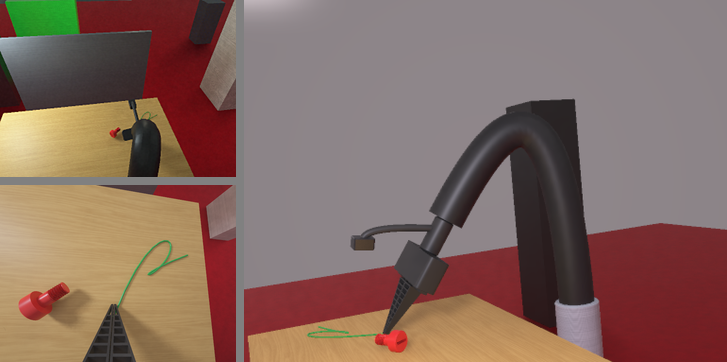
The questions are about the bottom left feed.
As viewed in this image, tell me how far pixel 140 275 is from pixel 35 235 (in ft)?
0.664

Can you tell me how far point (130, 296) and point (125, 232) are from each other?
0.126 meters

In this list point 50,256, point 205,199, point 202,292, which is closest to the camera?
point 50,256

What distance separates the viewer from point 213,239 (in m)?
1.043

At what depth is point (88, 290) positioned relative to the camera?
16.7 centimetres

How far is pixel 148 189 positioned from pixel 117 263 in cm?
52.3

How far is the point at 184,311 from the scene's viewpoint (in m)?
0.186

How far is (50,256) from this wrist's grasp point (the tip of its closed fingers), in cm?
14.0

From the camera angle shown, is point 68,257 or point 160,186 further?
point 160,186

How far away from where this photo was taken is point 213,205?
101.3cm

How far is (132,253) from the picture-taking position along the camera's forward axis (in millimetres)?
188

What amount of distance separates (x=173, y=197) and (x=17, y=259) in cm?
143.0

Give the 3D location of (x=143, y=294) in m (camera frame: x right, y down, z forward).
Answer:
(0.049, 0.039, 0.180)

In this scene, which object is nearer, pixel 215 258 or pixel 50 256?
pixel 50 256

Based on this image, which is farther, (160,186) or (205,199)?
(205,199)

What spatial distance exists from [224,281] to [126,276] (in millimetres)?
1363

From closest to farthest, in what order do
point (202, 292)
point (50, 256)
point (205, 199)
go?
point (50, 256) → point (202, 292) → point (205, 199)

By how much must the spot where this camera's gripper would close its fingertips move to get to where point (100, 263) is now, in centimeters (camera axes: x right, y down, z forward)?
(-2.5, -7.4, 1.0)

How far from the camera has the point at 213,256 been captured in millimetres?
1011

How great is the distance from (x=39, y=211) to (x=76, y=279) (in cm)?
14.2

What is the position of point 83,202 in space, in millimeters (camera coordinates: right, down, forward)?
(-69, -140, 189)

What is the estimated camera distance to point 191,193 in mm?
1091

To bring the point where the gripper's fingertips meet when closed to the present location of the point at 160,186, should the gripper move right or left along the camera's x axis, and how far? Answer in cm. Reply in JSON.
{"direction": "right", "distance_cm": 47.5}

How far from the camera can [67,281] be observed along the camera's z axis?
164 millimetres

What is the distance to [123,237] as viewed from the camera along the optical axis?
19.0 centimetres

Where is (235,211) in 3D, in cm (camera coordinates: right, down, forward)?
(103.7, -55.0, 83.5)
